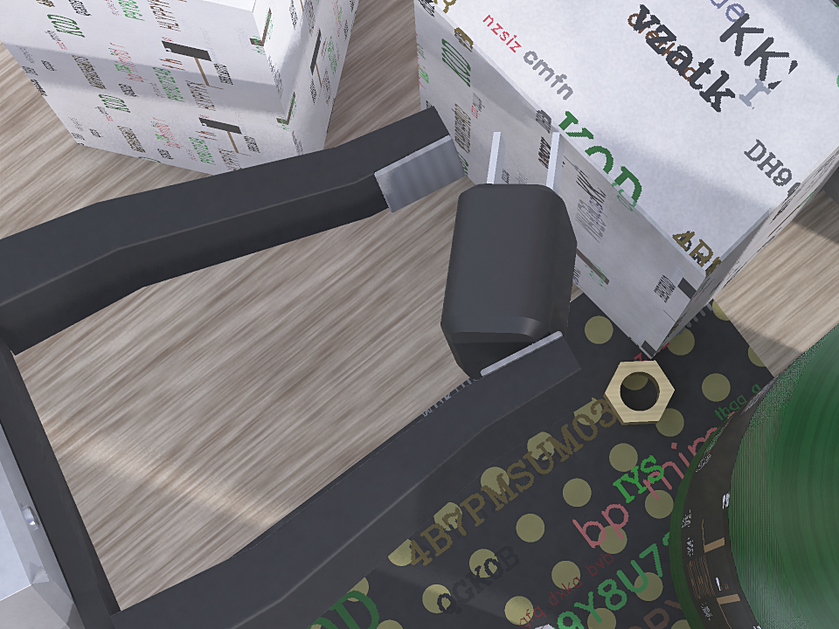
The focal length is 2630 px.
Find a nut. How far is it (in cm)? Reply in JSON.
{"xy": [648, 372], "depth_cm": 69.5}
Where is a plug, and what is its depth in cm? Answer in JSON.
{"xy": [508, 266], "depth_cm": 52.8}
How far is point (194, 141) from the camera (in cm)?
66.7
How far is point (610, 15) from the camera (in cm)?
55.6
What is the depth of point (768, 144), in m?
0.552
